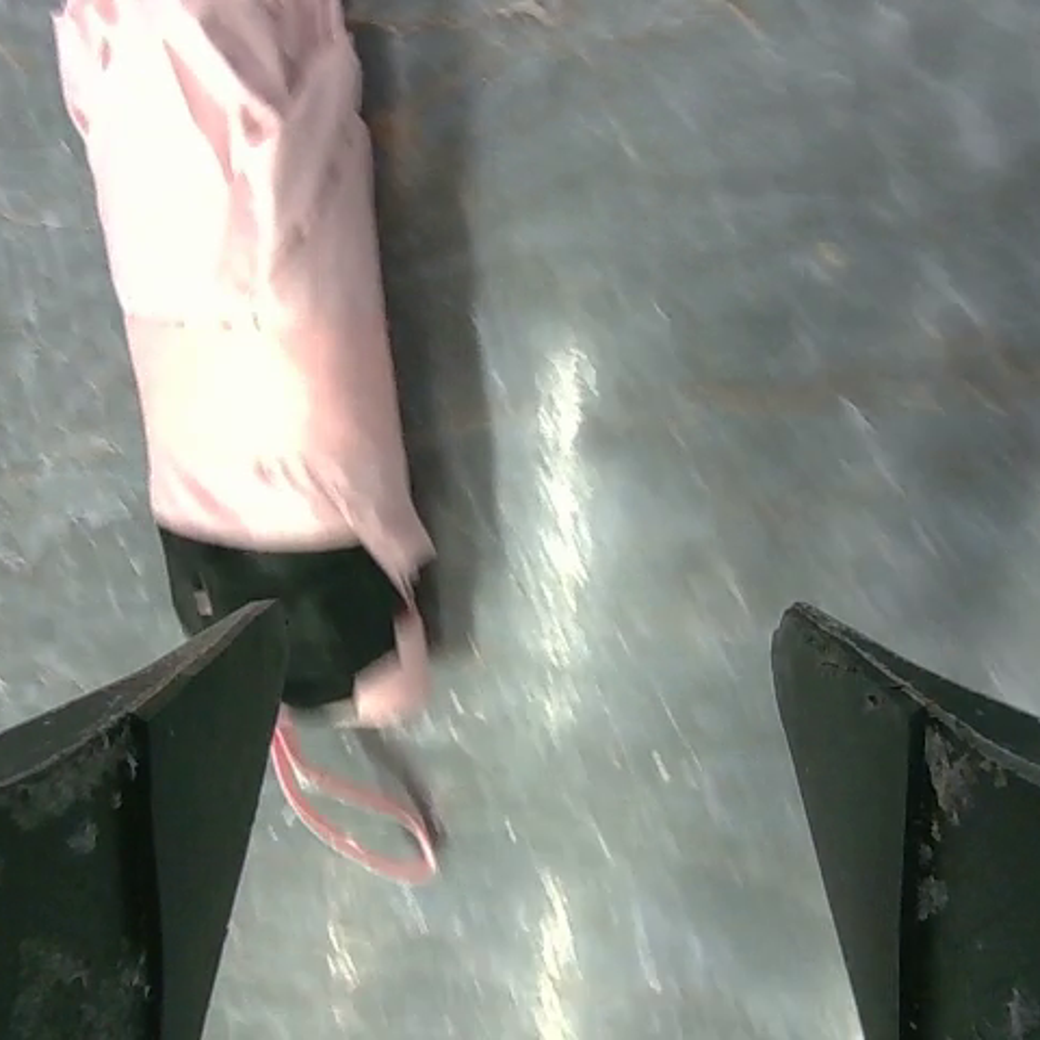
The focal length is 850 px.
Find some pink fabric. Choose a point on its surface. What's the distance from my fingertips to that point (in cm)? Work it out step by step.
Where the fingertips would meet: pixel (528, 623), depth ~ 14.9 cm
Pink fabric: pixel (213, 107), depth ~ 17.3 cm
Ahead = object depth - fingertip depth = 17.3 - 14.9 = 2.4 cm
Right of the fingertips ~ -6.5 cm
Down from the fingertips ~ -10.3 cm
Distance = sqrt(ahead**2 + right**2 + down**2) = sqrt(2.4**2 + (-6.5)**2 + (-10.3)**2) = 12.4 cm
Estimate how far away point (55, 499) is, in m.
0.288
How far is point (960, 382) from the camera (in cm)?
17.3
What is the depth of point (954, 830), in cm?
8.6
